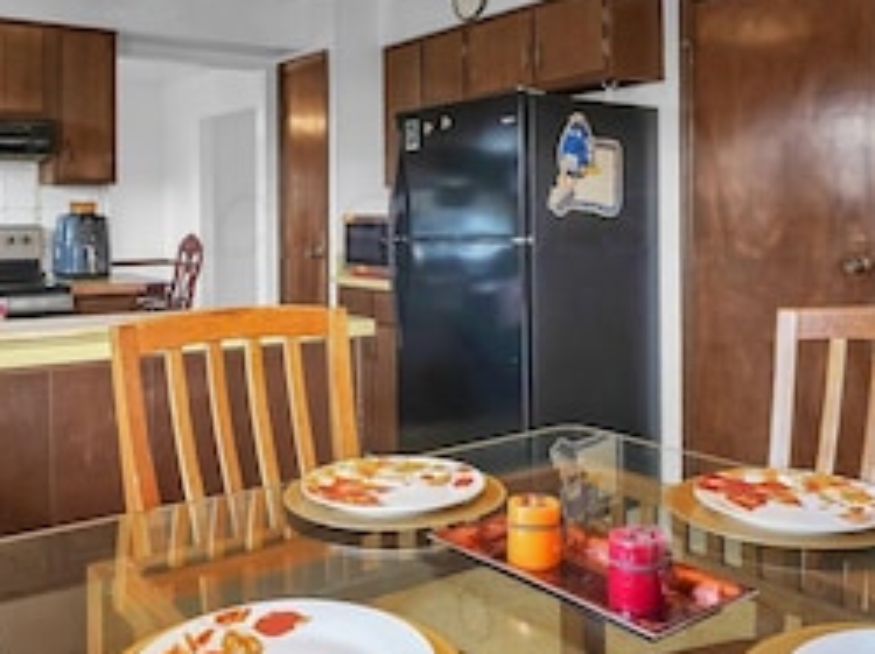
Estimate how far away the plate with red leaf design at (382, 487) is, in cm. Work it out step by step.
Endpoints: (299, 486), (486, 486)
Physical span ~ 28.2 cm
Span in the image = 486 - 299 = 187 px
Focal length ~ 990 px
Depth = focal length * physical span / span in the image = 990 * 28.2 / 187 = 149.3 cm
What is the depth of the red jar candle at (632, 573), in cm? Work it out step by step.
Endpoints: (639, 525), (635, 620)
Physical span ~ 10.4 cm
Span in the image = sqrt((639 - 635)**2 + (620 - 525)**2) = 95 px
Depth = focal length * physical span / span in the image = 990 * 10.4 / 95 = 108.4 cm
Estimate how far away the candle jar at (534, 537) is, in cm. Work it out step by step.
Endpoints: (534, 493), (534, 573)
Physical span ~ 9.8 cm
Span in the image = 573 - 493 = 80 px
Depth = focal length * physical span / span in the image = 990 * 9.8 / 80 = 121.3 cm
